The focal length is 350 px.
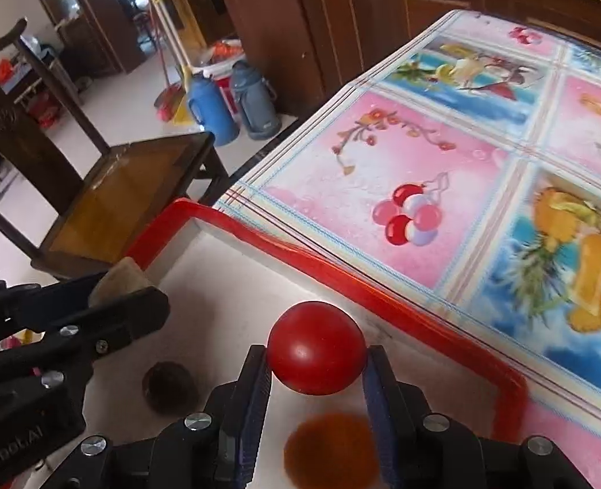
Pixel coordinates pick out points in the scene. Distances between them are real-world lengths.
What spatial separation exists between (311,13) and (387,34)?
0.279m

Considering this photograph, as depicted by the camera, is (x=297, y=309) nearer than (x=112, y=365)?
Yes

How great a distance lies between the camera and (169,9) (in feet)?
4.730

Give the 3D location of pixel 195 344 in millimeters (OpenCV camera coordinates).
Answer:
(-54, 51, 170)

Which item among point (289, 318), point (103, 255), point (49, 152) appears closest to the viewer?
point (289, 318)

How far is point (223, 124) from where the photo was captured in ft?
4.936

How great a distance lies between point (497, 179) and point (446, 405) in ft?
0.468

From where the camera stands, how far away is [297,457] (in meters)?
0.109

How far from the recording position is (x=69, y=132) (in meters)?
2.392

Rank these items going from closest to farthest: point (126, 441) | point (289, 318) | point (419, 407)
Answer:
point (419, 407) < point (289, 318) < point (126, 441)

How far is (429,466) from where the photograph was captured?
0.064 meters

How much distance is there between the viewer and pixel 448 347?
0.414 ft

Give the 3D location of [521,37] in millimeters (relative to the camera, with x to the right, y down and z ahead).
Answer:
(234, -228, 277)

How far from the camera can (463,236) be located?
0.588 ft

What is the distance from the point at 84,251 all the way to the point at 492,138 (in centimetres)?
75.3

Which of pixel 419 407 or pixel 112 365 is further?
pixel 112 365

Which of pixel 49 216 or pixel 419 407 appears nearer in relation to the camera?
pixel 419 407

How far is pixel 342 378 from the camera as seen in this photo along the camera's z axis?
0.105m

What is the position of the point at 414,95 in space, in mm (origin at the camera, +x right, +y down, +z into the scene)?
(89, -118, 252)

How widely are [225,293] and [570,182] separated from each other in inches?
8.95

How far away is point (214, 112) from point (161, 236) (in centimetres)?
141.8

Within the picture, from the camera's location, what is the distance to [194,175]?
732mm

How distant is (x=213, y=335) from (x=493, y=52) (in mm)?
349
